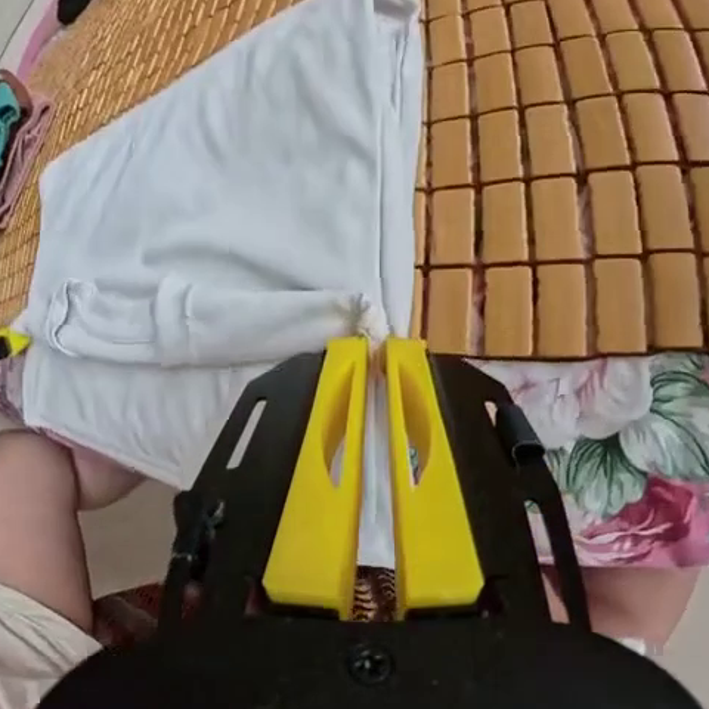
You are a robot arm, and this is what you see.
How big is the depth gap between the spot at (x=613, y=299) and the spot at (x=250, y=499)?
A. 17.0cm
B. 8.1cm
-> B
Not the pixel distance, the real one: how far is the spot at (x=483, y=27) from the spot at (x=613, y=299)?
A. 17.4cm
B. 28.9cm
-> A
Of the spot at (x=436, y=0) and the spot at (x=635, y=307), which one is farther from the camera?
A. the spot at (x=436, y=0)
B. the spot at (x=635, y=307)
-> A
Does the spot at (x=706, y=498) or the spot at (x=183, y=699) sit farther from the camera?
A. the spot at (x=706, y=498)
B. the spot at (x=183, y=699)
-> A
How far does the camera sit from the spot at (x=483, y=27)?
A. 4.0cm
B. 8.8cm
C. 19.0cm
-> C
